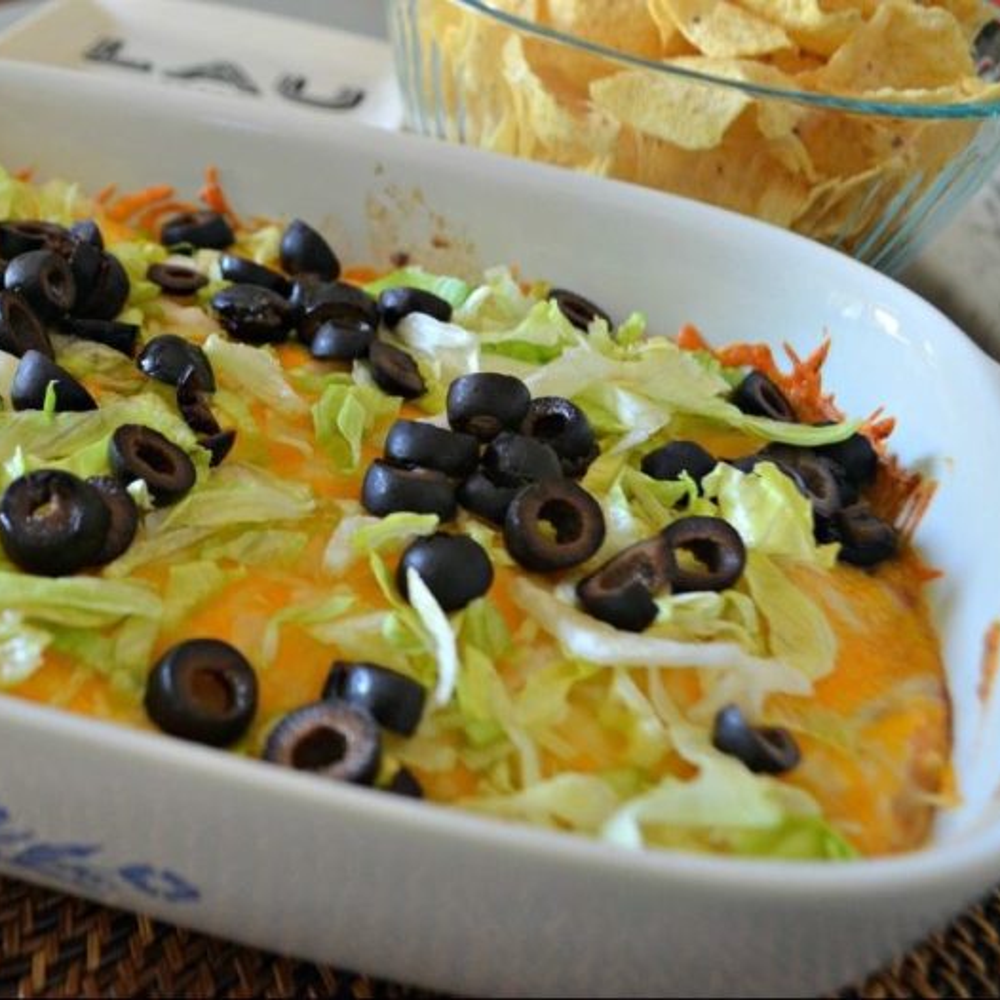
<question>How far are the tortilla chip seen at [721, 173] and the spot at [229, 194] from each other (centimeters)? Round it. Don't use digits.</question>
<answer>eleven centimetres</answer>
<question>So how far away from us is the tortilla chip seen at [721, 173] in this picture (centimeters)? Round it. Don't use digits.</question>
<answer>fifty centimetres</answer>
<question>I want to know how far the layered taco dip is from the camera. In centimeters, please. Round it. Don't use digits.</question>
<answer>forty centimetres</answer>
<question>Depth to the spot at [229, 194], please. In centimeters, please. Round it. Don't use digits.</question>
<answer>fifty-one centimetres</answer>
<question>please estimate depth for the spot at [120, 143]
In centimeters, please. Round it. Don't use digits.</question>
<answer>fifty-one centimetres</answer>
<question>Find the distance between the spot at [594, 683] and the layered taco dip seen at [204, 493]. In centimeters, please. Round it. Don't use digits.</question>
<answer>seven centimetres</answer>
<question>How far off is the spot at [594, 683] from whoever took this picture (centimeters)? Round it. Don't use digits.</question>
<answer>thirty-eight centimetres</answer>
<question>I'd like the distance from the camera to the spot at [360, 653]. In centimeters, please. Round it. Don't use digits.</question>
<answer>thirty-eight centimetres</answer>
